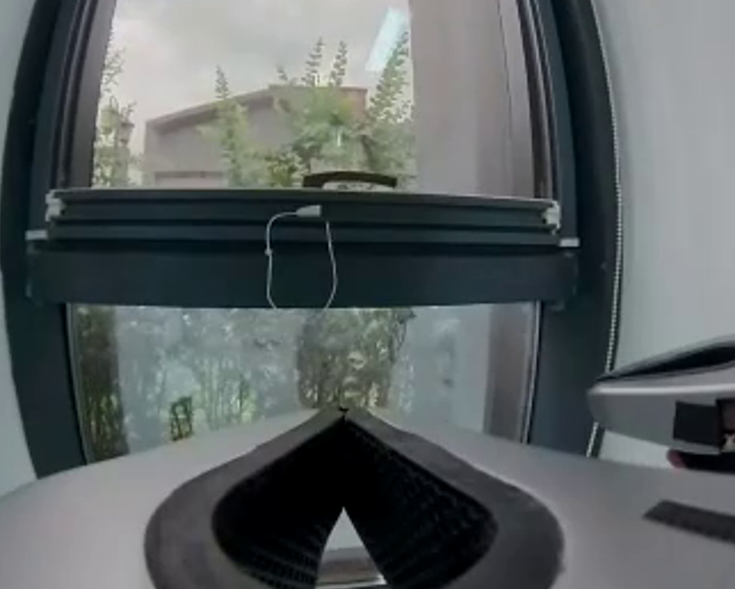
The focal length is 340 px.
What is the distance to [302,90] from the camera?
0.41 m

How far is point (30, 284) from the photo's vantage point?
1.034 ft

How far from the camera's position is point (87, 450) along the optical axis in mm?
441

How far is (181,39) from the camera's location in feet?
1.20

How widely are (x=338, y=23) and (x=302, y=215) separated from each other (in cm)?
30.8

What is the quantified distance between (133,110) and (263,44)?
0.682ft

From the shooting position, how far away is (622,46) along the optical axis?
1.116ft

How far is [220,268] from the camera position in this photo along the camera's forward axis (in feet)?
1.18

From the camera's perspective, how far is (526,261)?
17.02 inches

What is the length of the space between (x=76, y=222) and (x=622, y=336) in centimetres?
69.8

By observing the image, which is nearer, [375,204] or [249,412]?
[375,204]

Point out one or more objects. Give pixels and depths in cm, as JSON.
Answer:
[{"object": "insect screen", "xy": [304, 256], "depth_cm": 37.5}]

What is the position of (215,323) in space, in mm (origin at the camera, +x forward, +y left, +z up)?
(484, 222, -46)

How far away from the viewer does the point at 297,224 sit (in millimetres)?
361

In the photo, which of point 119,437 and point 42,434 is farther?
point 119,437

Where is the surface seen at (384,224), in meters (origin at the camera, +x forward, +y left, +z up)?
(0.382, -0.020, 0.078)

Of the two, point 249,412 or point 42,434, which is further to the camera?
point 249,412

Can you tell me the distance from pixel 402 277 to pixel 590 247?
26.8 centimetres
